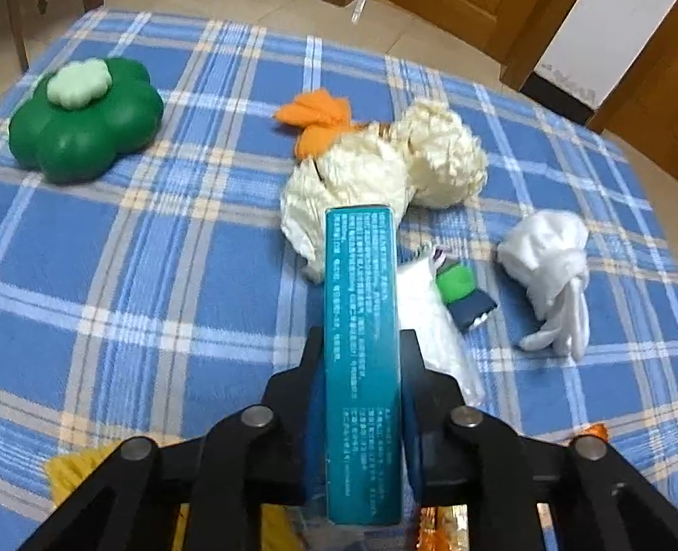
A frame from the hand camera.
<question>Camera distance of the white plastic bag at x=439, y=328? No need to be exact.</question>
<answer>6 in</answer>
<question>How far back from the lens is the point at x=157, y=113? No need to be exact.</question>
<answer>8 in</answer>
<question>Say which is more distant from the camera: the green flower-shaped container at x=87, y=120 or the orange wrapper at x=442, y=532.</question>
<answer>the green flower-shaped container</answer>
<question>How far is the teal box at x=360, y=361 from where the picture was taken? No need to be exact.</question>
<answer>4 in</answer>
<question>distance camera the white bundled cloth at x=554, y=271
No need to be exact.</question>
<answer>7 in</answer>
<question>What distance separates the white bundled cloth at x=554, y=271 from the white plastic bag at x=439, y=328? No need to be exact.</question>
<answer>3 in</answer>
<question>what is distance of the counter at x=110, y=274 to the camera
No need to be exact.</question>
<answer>6 in</answer>
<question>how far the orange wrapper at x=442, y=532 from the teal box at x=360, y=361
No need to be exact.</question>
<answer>3 in</answer>
